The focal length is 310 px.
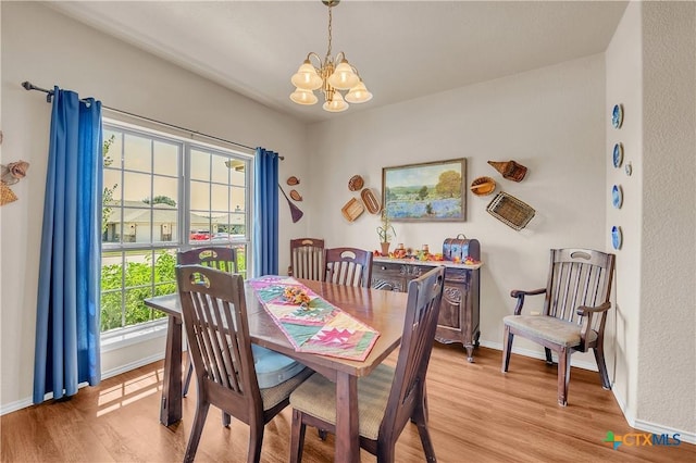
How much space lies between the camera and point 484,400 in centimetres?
214

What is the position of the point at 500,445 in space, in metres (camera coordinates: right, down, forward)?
(0.86, 1.20, 1.71)

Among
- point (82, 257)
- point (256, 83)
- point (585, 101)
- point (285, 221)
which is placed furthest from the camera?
point (285, 221)

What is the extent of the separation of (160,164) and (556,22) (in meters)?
3.43

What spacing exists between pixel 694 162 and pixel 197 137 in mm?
3676

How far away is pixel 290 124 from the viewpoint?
13.5ft

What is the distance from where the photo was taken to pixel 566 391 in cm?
207

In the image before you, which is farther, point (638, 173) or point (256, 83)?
point (256, 83)

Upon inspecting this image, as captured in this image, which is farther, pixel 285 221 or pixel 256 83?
pixel 285 221

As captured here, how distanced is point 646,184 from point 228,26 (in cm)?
295

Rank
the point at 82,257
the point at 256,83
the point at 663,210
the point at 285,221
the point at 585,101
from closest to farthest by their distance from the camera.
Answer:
the point at 663,210 → the point at 82,257 → the point at 585,101 → the point at 256,83 → the point at 285,221

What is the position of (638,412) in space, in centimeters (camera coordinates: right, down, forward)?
(173, 108, 182)

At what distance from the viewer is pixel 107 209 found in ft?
8.27

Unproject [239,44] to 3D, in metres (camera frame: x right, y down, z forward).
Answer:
(-0.88, -1.52, 2.48)

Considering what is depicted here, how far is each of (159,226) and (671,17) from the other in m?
3.95

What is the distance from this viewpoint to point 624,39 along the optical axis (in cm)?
210

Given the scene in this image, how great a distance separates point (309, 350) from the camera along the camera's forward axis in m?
1.18

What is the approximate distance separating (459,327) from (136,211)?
3.09m

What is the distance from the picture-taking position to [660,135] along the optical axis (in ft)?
5.80

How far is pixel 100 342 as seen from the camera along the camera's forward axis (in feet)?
7.91

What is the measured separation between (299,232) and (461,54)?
2.78 metres

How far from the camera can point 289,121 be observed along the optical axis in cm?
409

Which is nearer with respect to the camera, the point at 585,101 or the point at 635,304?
the point at 635,304
